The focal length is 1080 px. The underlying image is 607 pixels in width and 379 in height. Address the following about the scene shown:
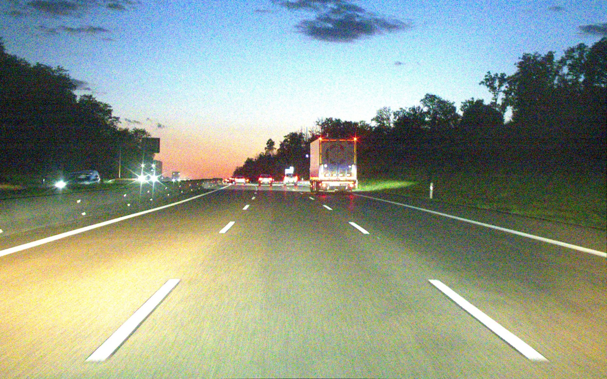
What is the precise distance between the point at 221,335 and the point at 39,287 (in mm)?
4488

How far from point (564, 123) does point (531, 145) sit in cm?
261

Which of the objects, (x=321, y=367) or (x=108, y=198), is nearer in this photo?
(x=321, y=367)

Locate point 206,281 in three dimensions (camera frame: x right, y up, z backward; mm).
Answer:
(-1216, -1225, -13912)

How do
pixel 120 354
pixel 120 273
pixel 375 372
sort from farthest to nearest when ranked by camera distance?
pixel 120 273
pixel 120 354
pixel 375 372

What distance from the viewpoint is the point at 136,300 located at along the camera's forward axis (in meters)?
11.9

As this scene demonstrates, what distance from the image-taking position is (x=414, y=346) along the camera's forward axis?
357 inches

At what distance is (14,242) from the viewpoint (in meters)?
21.0

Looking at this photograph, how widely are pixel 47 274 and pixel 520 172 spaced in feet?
176

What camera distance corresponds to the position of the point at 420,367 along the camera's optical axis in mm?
8115

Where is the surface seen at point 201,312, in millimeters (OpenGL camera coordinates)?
(-1030, -1301, -11182)

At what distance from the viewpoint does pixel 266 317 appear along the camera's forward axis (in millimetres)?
10608

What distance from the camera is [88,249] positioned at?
19.2 m

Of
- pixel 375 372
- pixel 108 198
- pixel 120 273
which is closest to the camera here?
pixel 375 372

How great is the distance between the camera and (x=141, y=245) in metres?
20.0

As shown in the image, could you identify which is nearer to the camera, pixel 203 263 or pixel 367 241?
pixel 203 263

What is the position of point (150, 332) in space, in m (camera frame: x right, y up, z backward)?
(-1.35, -1.30, -9.64)

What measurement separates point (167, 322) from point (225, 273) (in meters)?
4.81

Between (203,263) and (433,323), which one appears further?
(203,263)

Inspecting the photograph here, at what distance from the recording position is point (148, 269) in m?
15.5

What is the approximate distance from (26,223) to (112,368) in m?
18.3

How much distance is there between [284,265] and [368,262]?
53.0 inches

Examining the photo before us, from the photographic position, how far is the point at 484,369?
798 cm
